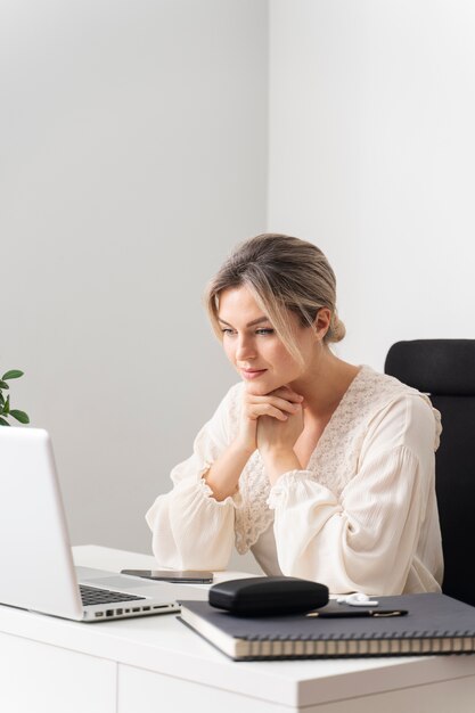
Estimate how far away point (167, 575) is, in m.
2.505
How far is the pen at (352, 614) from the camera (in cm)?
193.5
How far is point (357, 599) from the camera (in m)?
2.005
